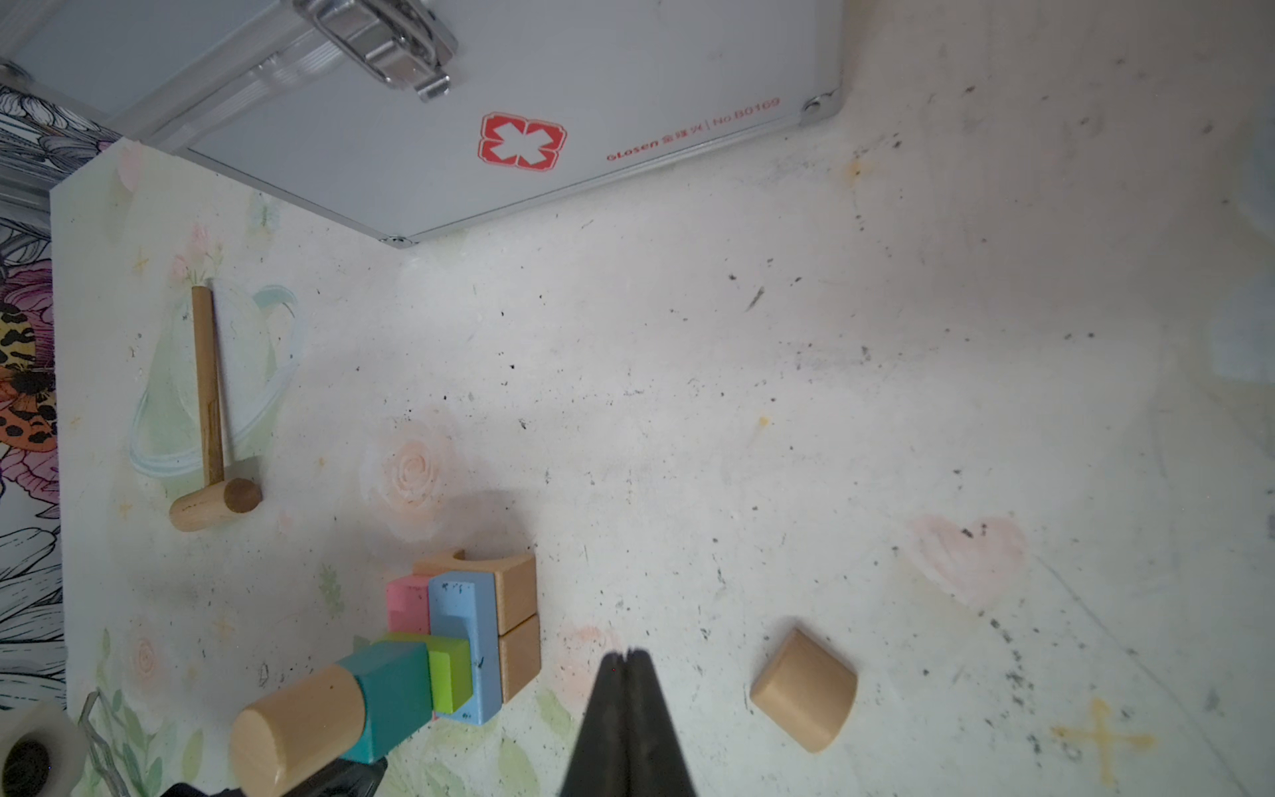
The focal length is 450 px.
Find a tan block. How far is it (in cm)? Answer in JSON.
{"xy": [803, 690], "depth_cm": 17.5}
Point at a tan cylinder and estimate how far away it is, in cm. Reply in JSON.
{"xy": [289, 734], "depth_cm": 14.5}
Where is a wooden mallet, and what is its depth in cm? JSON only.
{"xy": [223, 499], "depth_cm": 31.7}
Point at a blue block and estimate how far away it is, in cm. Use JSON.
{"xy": [462, 593], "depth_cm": 20.5}
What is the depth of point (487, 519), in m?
0.26
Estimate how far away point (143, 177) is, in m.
0.41
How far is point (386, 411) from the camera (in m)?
0.29
